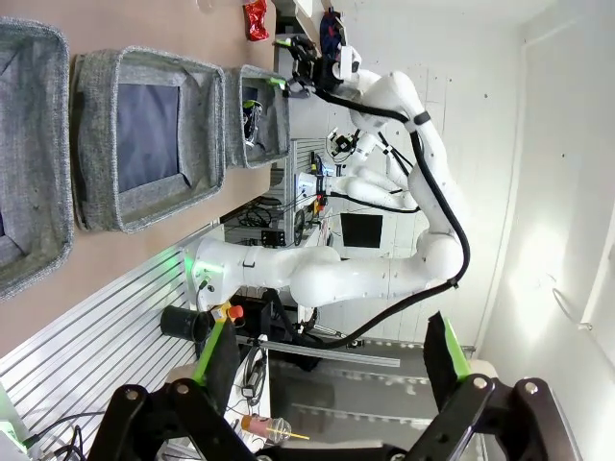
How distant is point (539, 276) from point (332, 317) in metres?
2.33

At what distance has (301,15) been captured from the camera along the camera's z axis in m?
1.77

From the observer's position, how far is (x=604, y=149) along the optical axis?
5.453 ft

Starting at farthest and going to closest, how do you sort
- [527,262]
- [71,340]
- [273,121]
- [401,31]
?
[401,31] > [527,262] > [273,121] > [71,340]

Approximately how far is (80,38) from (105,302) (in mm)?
488

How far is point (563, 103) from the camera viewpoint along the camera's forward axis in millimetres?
2188

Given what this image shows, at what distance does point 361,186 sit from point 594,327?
180.5 cm

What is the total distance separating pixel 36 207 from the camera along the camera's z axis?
28.2 cm

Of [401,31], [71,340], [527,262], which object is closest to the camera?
[71,340]

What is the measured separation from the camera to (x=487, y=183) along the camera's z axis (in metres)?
3.25

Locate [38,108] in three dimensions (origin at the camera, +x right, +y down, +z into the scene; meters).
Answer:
(-0.260, -0.122, 0.245)

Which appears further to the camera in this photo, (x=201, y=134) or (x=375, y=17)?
(x=375, y=17)

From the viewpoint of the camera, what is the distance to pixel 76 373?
508mm

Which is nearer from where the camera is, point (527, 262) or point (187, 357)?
point (187, 357)

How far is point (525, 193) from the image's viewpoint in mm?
2926

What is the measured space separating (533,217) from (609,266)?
1.19 m

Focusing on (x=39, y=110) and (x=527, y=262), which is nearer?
(x=39, y=110)

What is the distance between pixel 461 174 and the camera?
3.31 meters

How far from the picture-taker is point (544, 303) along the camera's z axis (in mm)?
2328

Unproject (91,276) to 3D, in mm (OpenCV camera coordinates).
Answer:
(-295, 54, 404)

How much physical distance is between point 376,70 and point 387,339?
303.7 centimetres

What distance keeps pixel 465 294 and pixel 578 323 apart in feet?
5.96

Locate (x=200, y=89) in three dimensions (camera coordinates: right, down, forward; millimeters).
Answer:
(-194, -257, 557)
